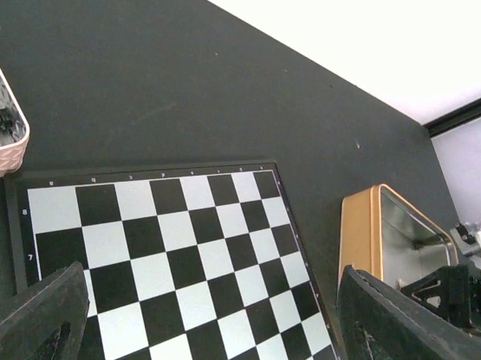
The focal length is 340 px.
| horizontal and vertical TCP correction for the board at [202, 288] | 1.1 cm to the left / 14.2 cm down |
